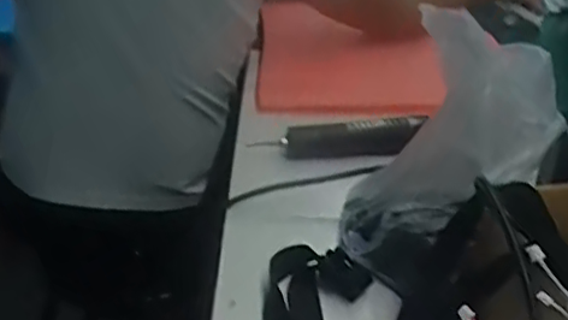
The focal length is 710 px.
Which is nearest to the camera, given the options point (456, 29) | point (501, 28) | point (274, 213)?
point (456, 29)

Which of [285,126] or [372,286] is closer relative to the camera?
[372,286]

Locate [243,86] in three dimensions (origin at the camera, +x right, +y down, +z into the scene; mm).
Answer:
(-59, -109, 1050)

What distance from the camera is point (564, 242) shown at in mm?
520

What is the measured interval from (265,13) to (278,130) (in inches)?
12.30

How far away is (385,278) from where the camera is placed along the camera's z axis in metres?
0.572

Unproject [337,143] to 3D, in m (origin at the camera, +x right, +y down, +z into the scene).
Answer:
(0.059, -0.018, 0.786)

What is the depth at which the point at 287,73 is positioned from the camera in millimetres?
1058

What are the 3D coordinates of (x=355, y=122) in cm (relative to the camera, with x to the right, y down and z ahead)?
(7.9, -4.2, 78.9)

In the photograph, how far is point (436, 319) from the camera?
0.513 metres

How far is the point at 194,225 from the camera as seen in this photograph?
3.857 feet

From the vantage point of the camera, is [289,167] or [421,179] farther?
[289,167]

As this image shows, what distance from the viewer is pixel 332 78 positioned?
1.134m

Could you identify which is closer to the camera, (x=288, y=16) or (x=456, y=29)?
(x=456, y=29)

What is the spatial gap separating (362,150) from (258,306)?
0.950 ft

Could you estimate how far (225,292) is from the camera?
564mm

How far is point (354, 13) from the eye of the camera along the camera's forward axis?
111.3 cm

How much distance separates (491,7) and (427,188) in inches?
30.69

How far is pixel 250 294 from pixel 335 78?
0.633 m

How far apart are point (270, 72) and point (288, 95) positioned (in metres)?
0.045

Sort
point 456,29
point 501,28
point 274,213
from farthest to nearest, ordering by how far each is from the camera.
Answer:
point 501,28 > point 274,213 > point 456,29

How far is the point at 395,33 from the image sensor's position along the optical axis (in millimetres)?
1173

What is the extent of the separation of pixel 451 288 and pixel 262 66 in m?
0.577
